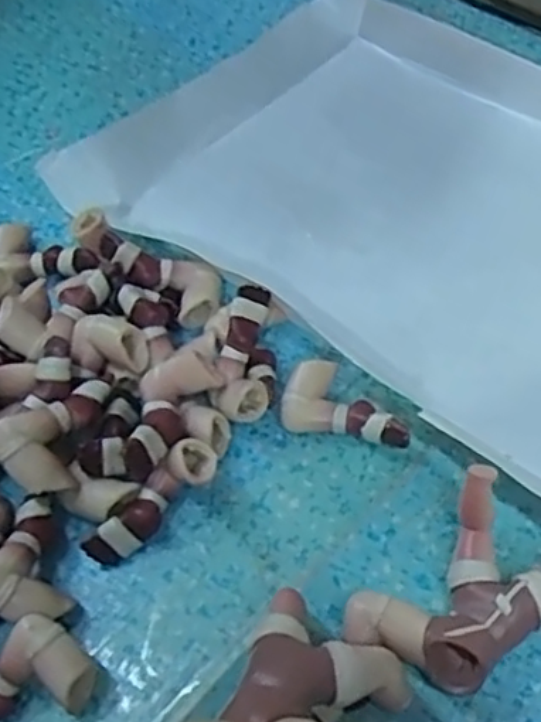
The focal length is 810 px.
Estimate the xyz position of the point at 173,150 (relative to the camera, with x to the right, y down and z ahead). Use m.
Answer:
(-0.025, -0.055, 0.220)

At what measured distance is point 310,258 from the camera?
197 mm

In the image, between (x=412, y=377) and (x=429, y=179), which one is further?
(x=429, y=179)

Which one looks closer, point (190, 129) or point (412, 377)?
point (412, 377)

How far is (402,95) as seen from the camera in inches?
9.07

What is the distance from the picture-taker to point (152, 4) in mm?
273

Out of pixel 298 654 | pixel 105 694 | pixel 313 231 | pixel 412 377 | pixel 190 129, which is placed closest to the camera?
pixel 298 654

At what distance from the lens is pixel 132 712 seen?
0.14 meters

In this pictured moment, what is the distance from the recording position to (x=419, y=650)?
0.13m

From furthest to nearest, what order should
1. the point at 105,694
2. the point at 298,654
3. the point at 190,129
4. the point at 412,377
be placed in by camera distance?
the point at 190,129 → the point at 412,377 → the point at 105,694 → the point at 298,654

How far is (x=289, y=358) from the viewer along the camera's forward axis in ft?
0.59

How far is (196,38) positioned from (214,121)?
0.150 ft

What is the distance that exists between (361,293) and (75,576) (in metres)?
0.09

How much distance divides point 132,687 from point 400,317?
0.09 meters

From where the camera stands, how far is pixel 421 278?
186mm

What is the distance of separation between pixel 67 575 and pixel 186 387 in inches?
1.69

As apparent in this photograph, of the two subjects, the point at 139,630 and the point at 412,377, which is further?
the point at 412,377

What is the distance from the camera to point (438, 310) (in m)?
0.18

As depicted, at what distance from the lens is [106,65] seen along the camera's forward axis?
0.25 metres

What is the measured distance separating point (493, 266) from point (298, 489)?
7.0 centimetres

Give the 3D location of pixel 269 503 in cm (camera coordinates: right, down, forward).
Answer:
(0.0, 2.8, 16.0)

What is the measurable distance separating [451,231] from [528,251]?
0.064 ft

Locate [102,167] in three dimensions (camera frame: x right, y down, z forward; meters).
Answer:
(-0.041, -0.048, 0.208)
